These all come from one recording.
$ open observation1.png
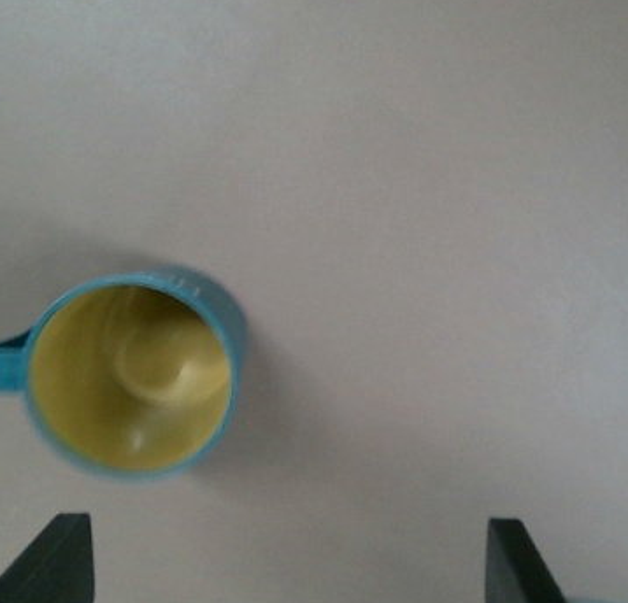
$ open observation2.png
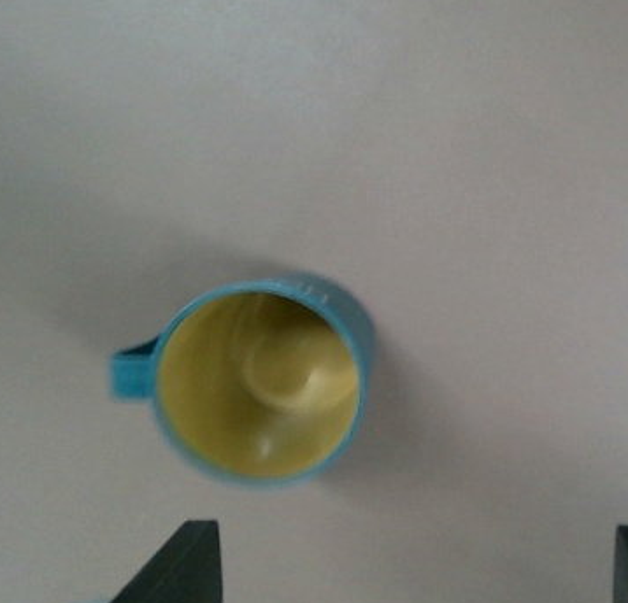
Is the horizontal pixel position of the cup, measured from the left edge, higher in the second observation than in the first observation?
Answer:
yes
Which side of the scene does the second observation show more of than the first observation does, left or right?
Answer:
left
